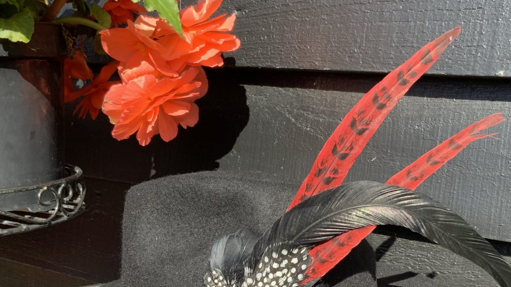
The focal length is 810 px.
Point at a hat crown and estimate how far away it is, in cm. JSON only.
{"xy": [192, 233], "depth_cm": 65.1}
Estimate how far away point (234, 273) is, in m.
0.61
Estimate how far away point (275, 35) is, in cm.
84.2
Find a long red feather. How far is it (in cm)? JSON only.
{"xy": [404, 180], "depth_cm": 64.7}
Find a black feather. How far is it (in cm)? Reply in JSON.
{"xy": [399, 212], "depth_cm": 55.5}
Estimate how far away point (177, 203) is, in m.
0.66
